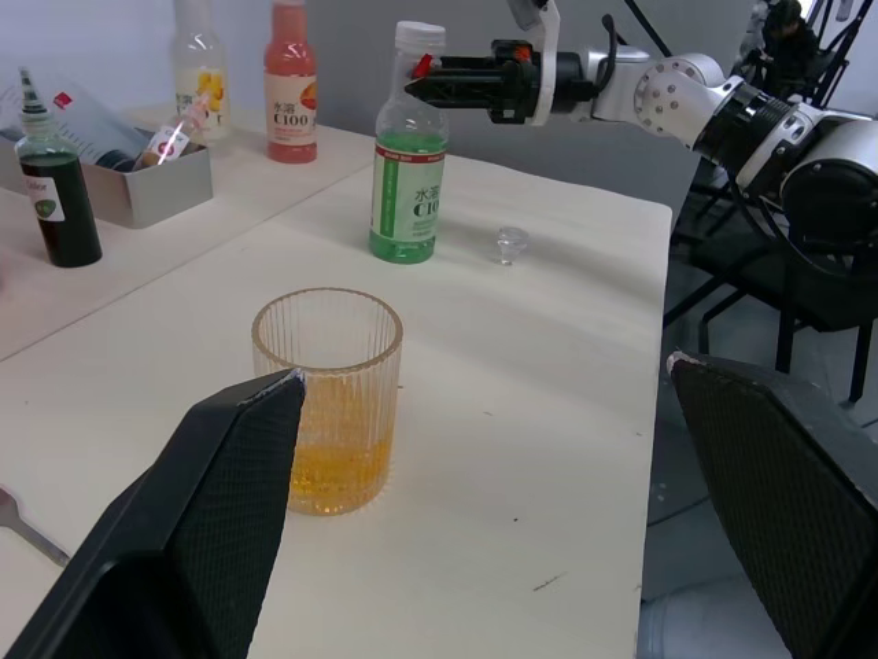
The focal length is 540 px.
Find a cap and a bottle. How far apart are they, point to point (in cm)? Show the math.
Cap: pixel (416, 37), depth ≈ 41.0 cm
Bottle: pixel (413, 129), depth ≈ 43.7 cm
Difference across the image ≈ 6.2 cm
Depth difference = 43.7 - 41.0 = 2.7 cm
Straight-line distance = √(difference across the image² + depth difference²) = √(6.2² + 2.7²) = 6.8 cm
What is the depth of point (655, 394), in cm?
38.3
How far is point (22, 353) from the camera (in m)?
0.343
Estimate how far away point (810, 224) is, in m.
0.379
